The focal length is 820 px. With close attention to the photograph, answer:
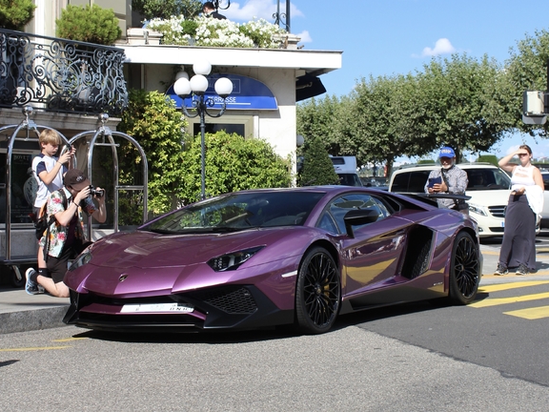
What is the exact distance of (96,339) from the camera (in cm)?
676

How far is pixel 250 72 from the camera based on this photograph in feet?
60.7

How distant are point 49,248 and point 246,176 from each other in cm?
980

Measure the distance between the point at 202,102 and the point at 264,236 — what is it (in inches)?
343

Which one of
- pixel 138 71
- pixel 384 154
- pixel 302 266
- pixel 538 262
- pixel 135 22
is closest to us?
pixel 302 266

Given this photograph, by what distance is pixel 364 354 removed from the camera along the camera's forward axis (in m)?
6.06

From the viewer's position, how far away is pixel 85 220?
522 inches

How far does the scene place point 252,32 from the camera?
18.9 m

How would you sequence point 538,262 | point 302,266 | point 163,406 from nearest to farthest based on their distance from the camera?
point 163,406
point 302,266
point 538,262

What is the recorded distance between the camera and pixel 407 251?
317 inches

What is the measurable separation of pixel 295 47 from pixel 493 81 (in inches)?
1141

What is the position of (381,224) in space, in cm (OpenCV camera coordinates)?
(102, 18, 786)

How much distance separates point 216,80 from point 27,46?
5438 millimetres

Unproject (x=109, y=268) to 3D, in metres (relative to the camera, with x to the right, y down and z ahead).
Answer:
(-1.32, 0.50, 6.60)

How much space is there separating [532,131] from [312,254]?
37.2 metres

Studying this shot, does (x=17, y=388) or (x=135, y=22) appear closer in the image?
(x=17, y=388)

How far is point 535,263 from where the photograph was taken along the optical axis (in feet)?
37.7

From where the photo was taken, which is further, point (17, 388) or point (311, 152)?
point (311, 152)

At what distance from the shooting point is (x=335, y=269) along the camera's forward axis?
703cm

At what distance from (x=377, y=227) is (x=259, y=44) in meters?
12.1

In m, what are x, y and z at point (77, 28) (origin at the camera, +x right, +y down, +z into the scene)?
(-3.38, -3.06, 14.17)

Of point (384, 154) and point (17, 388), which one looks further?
point (384, 154)

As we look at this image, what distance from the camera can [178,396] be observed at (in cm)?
482
